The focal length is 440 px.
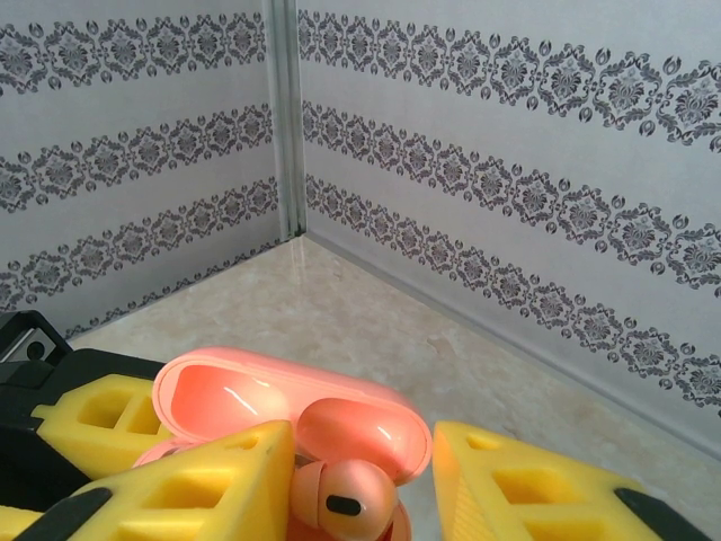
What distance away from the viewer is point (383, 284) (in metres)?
0.727

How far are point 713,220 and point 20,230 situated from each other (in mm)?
793

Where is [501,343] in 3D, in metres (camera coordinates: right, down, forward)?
(0.200, 0.096, 0.627)

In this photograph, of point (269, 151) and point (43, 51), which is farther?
point (269, 151)

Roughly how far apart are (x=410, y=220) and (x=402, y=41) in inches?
9.88

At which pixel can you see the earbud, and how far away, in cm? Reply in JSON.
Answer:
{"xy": [344, 504], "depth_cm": 8.4}

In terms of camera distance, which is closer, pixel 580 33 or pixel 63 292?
pixel 580 33

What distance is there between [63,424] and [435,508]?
40.6 centimetres

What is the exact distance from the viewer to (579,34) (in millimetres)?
435

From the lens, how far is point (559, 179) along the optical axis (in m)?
0.507

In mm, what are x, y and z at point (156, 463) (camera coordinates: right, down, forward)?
(-33, 31, 72)

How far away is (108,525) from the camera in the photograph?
0.056 meters

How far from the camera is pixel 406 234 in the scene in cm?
71.5

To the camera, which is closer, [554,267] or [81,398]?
[81,398]

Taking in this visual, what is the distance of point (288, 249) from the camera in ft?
2.658

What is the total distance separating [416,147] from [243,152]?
12.24 inches

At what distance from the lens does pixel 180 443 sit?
0.097m

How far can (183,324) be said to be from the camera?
0.641 m
